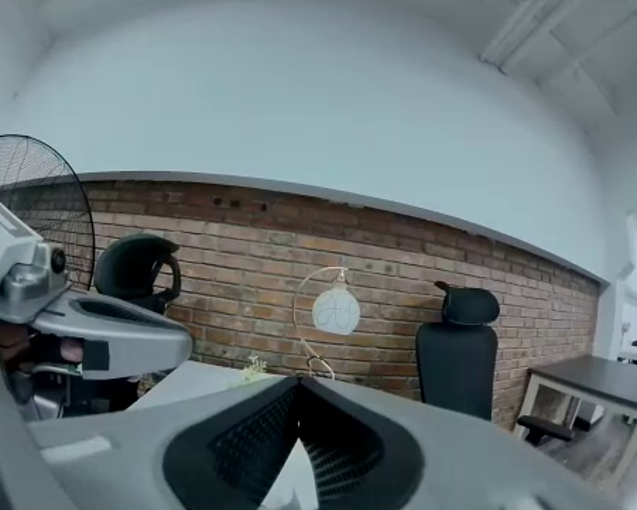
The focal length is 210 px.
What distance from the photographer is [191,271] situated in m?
0.743

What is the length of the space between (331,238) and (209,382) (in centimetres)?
68.6

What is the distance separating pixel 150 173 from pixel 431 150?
1.145 meters

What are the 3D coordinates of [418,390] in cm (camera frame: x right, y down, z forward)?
(42.9, 55.8, 75.3)

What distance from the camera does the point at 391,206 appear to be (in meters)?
0.764

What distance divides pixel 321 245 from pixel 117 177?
90.4cm

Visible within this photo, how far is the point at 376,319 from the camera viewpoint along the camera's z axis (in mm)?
794

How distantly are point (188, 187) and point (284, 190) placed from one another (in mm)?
438

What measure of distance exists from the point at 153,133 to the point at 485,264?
1.616 m

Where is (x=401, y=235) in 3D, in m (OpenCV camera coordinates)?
(0.352, -0.086, 0.880)

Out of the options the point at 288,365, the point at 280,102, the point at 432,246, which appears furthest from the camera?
the point at 432,246

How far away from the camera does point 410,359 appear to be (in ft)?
2.549

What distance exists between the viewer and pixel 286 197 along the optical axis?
33.36 inches

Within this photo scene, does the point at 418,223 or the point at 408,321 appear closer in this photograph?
the point at 408,321

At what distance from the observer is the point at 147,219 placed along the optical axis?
0.752 metres

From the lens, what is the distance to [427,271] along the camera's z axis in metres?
0.864

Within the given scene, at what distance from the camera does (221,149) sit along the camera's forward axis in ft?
2.335

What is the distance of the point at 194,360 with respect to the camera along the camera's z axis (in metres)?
0.673

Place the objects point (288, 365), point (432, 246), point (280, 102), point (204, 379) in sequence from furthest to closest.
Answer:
point (432, 246)
point (280, 102)
point (288, 365)
point (204, 379)

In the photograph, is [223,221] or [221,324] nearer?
[221,324]

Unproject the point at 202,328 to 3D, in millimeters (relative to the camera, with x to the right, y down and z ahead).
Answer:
(-433, 271, 703)

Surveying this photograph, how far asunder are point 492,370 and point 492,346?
96 millimetres

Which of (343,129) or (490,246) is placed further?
(490,246)
